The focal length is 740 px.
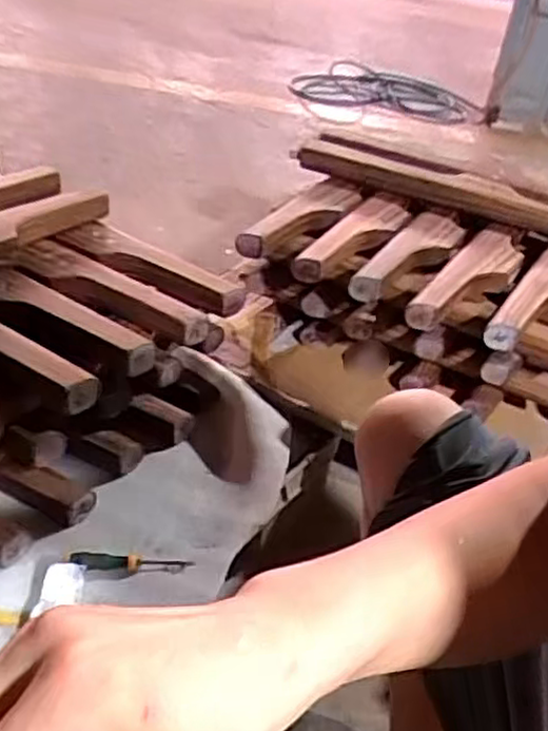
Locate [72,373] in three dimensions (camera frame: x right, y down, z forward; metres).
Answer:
(-0.213, 0.010, 0.800)

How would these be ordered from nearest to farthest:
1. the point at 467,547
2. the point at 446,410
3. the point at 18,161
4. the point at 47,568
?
1. the point at 467,547
2. the point at 446,410
3. the point at 47,568
4. the point at 18,161

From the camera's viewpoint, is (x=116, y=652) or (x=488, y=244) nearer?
(x=116, y=652)

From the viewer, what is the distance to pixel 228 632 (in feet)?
0.825

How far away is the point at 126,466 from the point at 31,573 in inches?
8.02

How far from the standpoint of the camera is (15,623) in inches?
29.72

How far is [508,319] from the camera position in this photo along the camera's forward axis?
0.999m

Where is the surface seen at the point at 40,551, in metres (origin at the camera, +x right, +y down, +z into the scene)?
(-0.258, 0.206, 0.822)

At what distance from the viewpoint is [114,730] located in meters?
0.209

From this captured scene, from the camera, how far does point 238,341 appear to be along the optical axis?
1.280m

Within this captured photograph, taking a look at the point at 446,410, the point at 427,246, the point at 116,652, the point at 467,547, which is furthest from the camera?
the point at 427,246

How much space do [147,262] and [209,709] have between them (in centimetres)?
86.7

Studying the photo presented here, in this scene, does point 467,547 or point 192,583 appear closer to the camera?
point 467,547

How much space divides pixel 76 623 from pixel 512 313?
88.5 centimetres

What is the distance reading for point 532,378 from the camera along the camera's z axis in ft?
3.621

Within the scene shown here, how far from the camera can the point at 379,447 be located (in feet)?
2.216

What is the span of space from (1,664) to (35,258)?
2.795 feet

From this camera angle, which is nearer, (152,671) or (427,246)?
(152,671)

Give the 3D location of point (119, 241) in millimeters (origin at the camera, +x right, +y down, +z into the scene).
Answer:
(-222, -178, 1098)

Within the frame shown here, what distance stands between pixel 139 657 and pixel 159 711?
0.055 ft

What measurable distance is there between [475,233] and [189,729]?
1.141 m

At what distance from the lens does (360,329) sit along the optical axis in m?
1.133

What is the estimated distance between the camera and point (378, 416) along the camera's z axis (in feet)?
2.227
